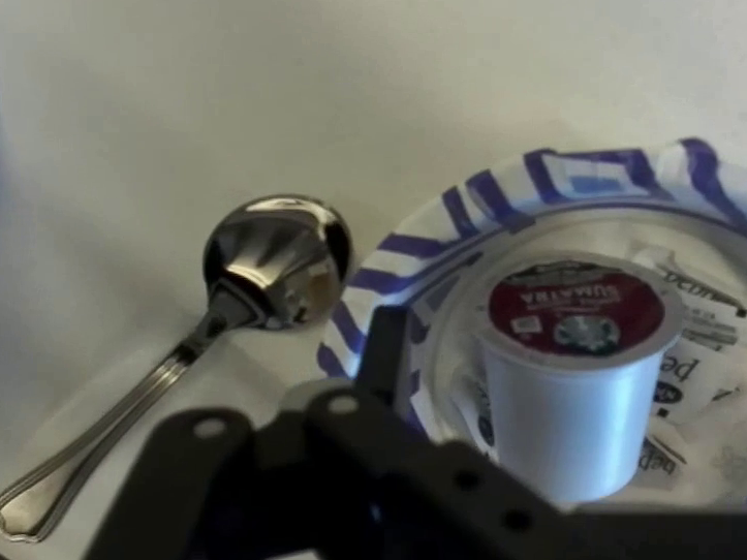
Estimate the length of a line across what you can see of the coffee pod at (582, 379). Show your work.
Actual size ≈ 4.2 cm
Edges: (480, 346), (652, 402)
Size in pixels = sqrt((652 - 480)^2 + (402 - 346)^2) = 181 px
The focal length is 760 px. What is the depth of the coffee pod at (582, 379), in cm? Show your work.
Distance from the camera = focal length * actual size / size in pixels = 760 * 4.2 / 181 = 17.6 cm
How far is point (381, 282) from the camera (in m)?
0.17
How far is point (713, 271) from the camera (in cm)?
19.3
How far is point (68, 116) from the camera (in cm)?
19.6
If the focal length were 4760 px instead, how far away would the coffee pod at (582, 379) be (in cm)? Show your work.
Distance from the camera = focal length * actual size / size in pixels = 4760 * 4.2 / 181 = 110.5 cm
